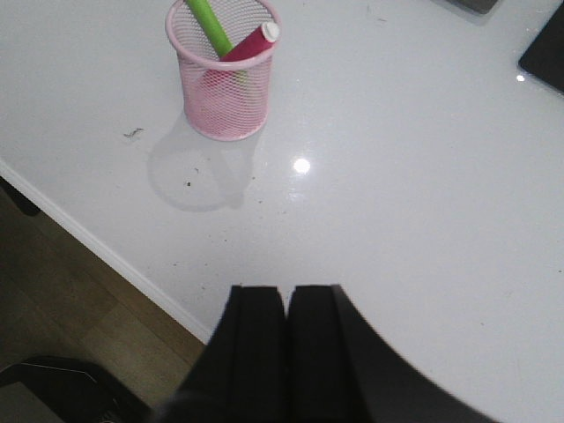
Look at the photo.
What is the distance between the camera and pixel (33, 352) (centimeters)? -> 99.6 cm or so.
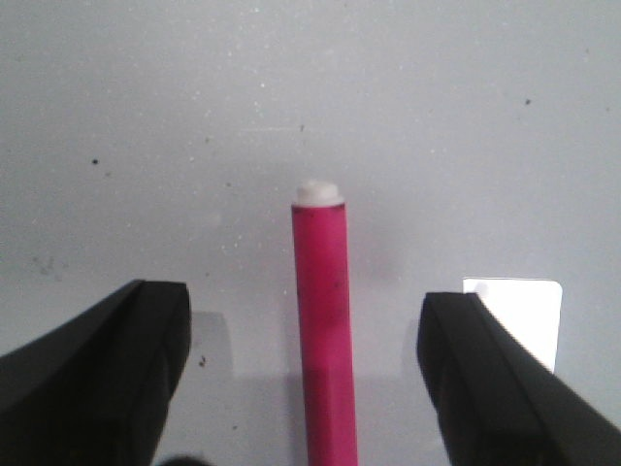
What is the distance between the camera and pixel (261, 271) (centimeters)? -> 14.9 cm or so.
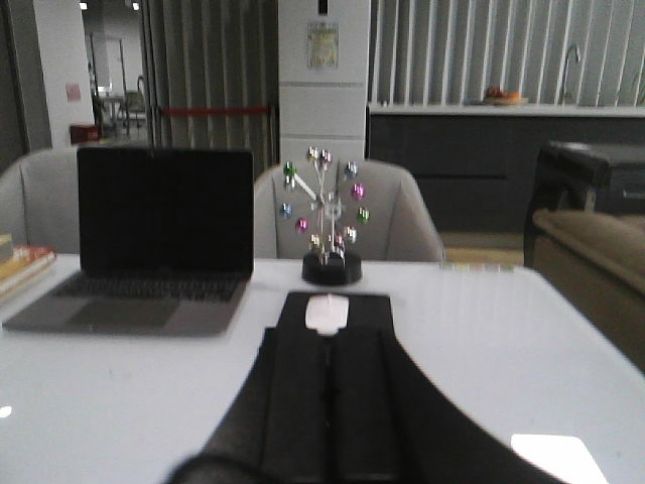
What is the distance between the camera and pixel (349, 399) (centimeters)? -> 9.3 cm or so.
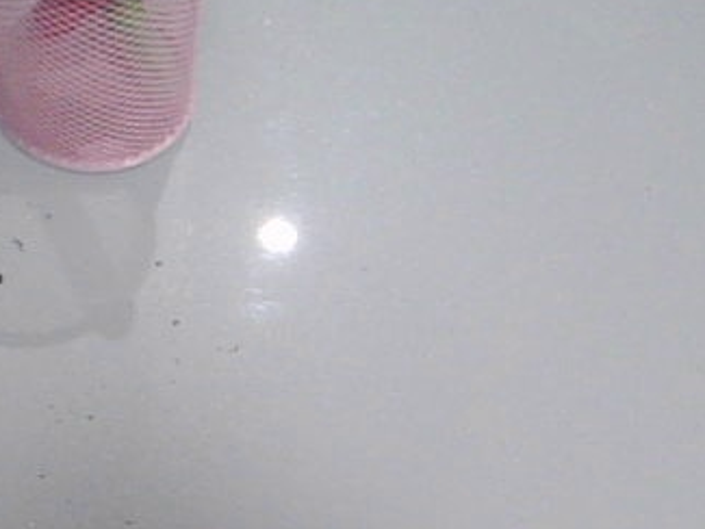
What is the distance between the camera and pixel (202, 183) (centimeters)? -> 41.0 cm or so.
